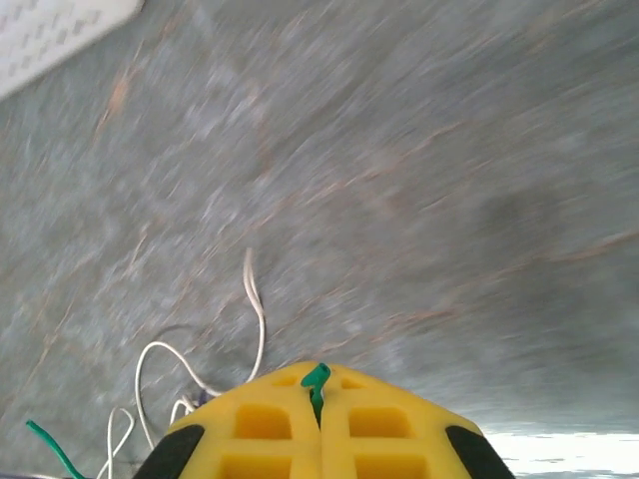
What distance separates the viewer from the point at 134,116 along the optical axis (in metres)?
0.196

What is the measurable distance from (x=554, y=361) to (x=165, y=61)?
204mm

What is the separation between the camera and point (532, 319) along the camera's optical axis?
0.124 meters

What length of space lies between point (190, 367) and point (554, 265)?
0.522 feet

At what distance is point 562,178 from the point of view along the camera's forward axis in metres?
0.120

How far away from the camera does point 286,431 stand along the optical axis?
70 millimetres

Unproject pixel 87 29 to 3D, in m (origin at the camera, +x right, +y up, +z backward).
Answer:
(-0.114, 0.099, -0.186)

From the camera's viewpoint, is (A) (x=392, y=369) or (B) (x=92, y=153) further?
(B) (x=92, y=153)

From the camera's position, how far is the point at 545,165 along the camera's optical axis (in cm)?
12.2

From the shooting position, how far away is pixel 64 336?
0.736 ft

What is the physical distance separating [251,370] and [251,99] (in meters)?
0.118

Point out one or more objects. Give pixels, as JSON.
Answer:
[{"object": "green wire", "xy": [317, 377]}]

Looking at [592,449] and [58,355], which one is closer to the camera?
[592,449]

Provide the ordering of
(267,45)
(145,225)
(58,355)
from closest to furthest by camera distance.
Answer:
(267,45) < (145,225) < (58,355)

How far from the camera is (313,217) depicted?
15.6cm

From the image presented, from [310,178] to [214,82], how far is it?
2.61 inches

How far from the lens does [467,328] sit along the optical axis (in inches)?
5.22

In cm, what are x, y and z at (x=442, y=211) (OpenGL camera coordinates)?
(4.1, 0.9, -13.5)
